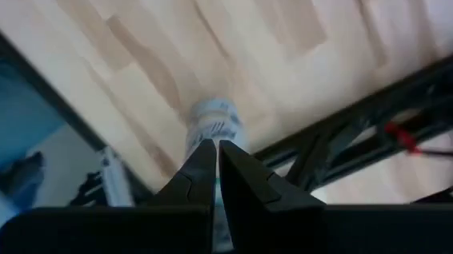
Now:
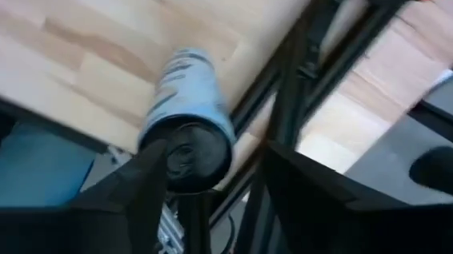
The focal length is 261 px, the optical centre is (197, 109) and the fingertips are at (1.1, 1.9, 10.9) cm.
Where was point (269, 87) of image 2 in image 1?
[287, 157]
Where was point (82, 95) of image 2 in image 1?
[106, 93]
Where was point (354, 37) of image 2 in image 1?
[358, 154]
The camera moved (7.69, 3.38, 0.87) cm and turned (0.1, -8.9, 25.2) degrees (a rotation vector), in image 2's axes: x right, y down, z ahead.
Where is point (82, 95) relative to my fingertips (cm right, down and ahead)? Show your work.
In image 1: (106, 93)
Lens distortion: small
With the camera's turn undone = (106, 93) rotated by (-0.1, 8.9, -25.2) degrees = (150, 124)
Disparity in x = 150 − 82 = 68 px
Pixels from centre = 150 − 197 = -47 px
Depth = (focal length × move right − pixels from centre × move ahead) / disparity = (261 × 7.69 − (-47) × 0.87) / 68 = (2007.09 − (-40.89)) / 68 = 2047.98 / 68 = 30.1 cm
Right of the camera = (x − centre x) × depth / focal length = (82 − 197) × 30.1 / 261 = -13.3 cm
Down from the camera = (y − centre y) × depth / focal length = (95 − 109) × 30.1 / 261 = -1.6 cm
Offset = (right, down, depth) − fingertips = (-13.3, -1.6, 30.1) − (1.1, 1.9, 10.9) = (-14.4, -3.5, 19.2) cm
Between the fingers? no
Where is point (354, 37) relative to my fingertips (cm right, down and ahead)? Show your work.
In image 1: (358, 154)
Lens distortion: small
With the camera's turn undone = (358, 154) rotated by (-0.1, 8.9, -25.2) degrees = (424, 69)
Disparity in x = 424 − 354 = 70 px
Pixels from centre = 424 − 197 = 227 px
Depth = (focal length × move right − pixels from centre × move ahead) / disparity = (261 × 7.69 − 227 × 0.87) / 70 = (2007.09 − 197.49) / 70 = 1809.6 / 70 = 25.9 cm
Right of the camera = (x − centre x) × depth / focal length = (354 − 197) × 25.9 / 261 = 15.6 cm
Down from the camera = (y − centre y) × depth / focal length = (37 − 109) × 25.9 / 261 = -7.1 cm
Offset = (right, down, depth) − fingertips = (15.6, -7.1, 25.9) − (1.1, 1.9, 10.9) = (14.5, -9.0, 15.0) cm
Between the fingers? no
